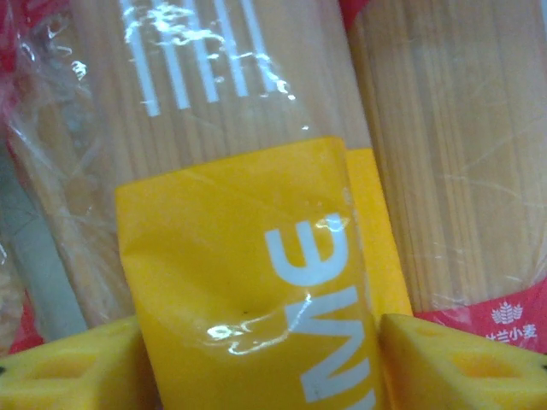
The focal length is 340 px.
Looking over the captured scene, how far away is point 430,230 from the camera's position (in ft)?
0.355

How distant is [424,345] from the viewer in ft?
0.233

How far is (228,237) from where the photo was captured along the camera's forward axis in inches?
2.52

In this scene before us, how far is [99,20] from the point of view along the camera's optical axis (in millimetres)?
67

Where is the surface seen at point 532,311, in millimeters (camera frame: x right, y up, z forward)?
(87, -35, 109)

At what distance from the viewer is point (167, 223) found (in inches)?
2.57

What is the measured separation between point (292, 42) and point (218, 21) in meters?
0.016

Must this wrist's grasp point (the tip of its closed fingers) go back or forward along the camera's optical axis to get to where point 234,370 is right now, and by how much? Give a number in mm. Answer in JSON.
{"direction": "back", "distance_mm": 30}

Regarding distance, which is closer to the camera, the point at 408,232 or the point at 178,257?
the point at 178,257

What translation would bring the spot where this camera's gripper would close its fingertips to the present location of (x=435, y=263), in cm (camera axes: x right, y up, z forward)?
(5.3, 1.7, 1.5)

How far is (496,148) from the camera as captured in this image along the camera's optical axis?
108 mm

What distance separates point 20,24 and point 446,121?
0.123 metres

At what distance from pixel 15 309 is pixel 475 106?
161 millimetres

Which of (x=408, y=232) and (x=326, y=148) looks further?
(x=408, y=232)

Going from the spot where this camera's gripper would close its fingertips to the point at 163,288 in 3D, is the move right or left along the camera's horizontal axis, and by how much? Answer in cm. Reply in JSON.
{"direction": "left", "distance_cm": 2.2}

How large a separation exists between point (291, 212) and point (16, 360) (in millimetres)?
61

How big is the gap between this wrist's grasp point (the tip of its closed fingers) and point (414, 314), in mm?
49

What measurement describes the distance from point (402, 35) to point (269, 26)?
2.31 inches

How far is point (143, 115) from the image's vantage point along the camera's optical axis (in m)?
0.066

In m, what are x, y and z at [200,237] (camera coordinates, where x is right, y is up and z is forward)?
(-0.013, -0.006, 0.065)

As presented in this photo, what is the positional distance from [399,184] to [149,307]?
0.084 m

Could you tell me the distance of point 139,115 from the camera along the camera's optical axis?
6.6cm

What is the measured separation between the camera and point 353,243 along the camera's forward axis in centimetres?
6.7

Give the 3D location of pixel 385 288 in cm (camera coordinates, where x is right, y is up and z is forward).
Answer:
(3.1, -2.2, 9.0)
